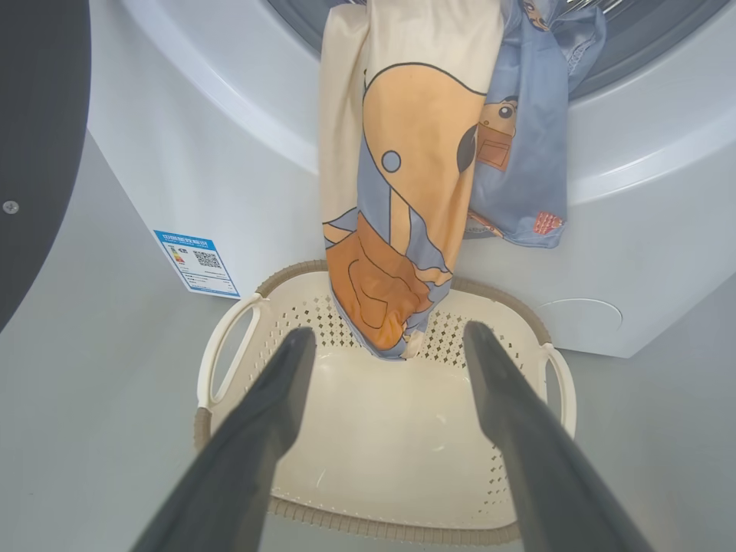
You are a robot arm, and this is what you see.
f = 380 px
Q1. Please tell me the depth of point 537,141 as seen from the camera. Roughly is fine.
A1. about 241 mm

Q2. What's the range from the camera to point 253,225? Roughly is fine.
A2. about 384 mm

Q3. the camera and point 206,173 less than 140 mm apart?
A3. no

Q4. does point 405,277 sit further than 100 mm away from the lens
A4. yes

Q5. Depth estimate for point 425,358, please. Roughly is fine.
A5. about 454 mm

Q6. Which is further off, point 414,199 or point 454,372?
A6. point 454,372

